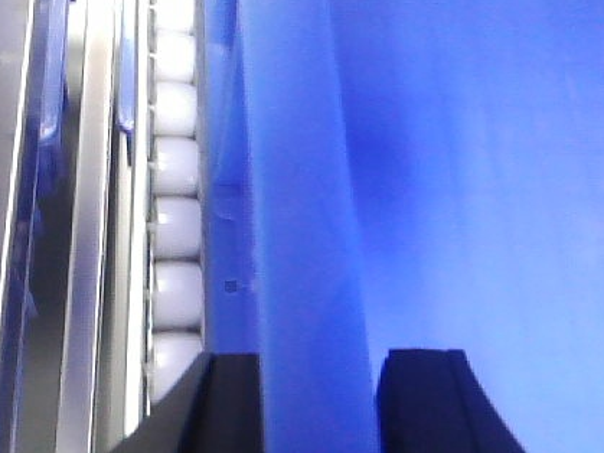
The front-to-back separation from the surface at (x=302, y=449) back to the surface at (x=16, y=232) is 23.7 cm.
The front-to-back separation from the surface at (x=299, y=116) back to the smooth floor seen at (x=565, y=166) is 18.5 cm.
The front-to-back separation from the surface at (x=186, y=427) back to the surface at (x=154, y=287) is 25.3 cm.
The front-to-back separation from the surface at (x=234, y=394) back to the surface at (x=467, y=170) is 19.4 cm.
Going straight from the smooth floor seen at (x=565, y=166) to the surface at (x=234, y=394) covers 24.6 cm.
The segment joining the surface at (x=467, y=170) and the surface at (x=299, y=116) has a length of 18.7 cm.
